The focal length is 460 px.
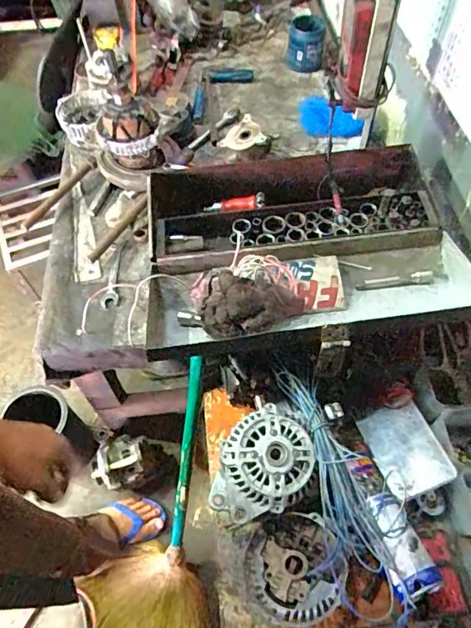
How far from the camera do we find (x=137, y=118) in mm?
915

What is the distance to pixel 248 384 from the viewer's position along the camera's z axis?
2.474 ft

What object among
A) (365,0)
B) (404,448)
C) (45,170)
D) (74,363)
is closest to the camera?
(365,0)

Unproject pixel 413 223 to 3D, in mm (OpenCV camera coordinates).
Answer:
(299, -152, 775)

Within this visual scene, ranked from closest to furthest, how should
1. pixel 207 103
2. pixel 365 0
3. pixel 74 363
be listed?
pixel 365 0 < pixel 74 363 < pixel 207 103

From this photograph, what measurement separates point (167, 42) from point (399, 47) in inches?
25.58

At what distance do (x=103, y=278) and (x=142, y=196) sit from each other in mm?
220

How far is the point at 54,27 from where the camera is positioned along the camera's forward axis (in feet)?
7.660

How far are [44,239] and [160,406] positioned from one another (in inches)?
24.72

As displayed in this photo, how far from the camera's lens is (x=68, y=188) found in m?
1.066

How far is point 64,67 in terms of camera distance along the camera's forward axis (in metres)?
2.397

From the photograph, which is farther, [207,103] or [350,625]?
[207,103]

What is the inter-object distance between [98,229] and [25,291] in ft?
2.242

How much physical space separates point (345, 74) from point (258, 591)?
2.526ft

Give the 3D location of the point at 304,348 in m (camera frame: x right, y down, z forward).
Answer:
(0.098, 0.048, 0.653)

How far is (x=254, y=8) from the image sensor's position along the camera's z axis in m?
1.353

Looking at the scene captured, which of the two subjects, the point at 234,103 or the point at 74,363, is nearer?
the point at 74,363

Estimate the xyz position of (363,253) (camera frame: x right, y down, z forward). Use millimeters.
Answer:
(209, -100, 758)

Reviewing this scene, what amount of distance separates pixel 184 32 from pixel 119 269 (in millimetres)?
781

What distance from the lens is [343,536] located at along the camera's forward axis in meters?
0.631

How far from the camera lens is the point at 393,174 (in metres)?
0.843

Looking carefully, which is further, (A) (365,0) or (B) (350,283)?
(B) (350,283)

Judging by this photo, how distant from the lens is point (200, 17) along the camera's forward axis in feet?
4.236
